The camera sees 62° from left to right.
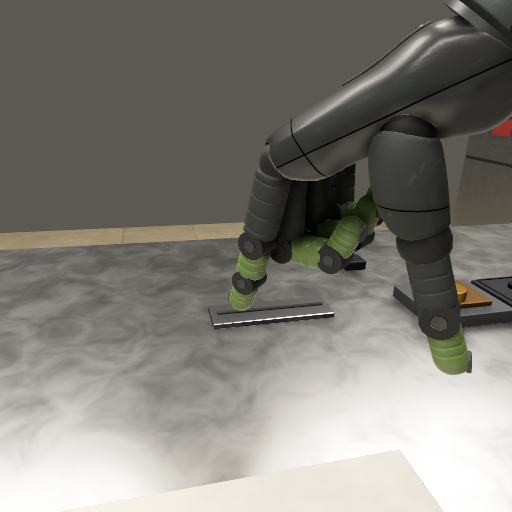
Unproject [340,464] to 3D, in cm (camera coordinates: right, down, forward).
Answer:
(6.2, 15.2, 31.3)

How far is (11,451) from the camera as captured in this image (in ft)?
1.126

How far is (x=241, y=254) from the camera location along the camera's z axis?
0.227 meters

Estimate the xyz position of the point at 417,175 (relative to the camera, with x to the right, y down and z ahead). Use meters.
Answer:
(0.060, -0.030, 0.159)

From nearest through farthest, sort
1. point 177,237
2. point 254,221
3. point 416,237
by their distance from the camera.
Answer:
point 416,237, point 254,221, point 177,237

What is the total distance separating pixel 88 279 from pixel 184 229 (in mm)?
3205

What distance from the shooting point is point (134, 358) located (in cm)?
46.6

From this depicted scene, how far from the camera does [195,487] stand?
0.956 ft

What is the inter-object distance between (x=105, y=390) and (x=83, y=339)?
105mm

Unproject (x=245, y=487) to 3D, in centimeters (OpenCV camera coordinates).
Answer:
(-0.7, 15.8, 29.2)

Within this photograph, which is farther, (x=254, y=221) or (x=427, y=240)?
(x=254, y=221)

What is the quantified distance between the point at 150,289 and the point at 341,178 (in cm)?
44.7

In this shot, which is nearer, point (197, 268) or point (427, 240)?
point (427, 240)

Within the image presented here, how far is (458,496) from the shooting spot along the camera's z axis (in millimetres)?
315

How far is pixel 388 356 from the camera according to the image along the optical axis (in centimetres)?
48.2

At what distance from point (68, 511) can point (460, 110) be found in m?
0.312

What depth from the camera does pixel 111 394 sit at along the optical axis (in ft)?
1.345

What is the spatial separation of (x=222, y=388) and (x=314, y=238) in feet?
0.825

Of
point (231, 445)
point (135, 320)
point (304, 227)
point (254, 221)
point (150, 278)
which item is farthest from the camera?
point (150, 278)

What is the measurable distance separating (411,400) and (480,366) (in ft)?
0.368

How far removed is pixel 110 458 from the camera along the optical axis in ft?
1.113

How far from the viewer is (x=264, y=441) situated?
1.181ft
